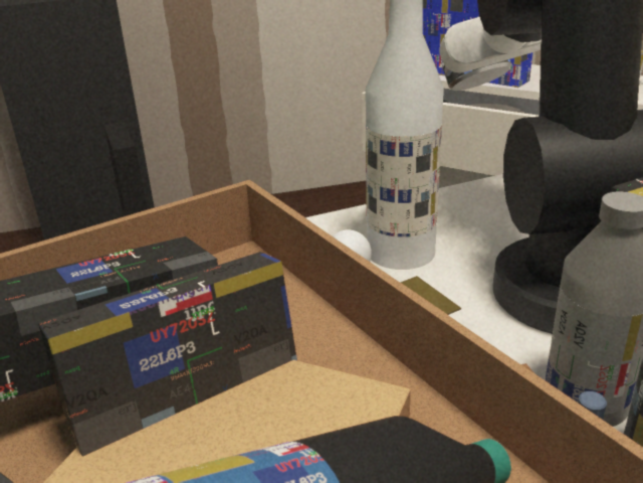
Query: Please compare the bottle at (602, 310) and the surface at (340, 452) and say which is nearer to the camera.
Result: The surface at (340, 452)
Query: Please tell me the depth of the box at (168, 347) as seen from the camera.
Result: 0.479 m
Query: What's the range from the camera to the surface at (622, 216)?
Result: 0.437 m
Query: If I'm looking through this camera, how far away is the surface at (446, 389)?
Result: 0.531 m
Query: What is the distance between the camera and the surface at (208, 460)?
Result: 0.453 m
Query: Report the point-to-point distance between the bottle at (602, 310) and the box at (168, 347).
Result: 0.304 m
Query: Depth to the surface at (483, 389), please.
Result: 0.490 m
